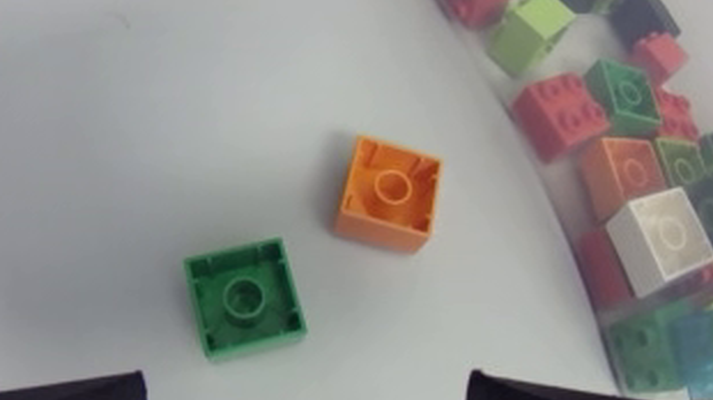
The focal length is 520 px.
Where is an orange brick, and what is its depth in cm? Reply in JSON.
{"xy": [387, 205], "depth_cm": 17.7}
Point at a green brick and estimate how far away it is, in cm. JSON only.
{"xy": [244, 293], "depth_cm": 16.7}
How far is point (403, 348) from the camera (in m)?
0.180
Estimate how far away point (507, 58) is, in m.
0.203
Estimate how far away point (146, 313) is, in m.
0.174
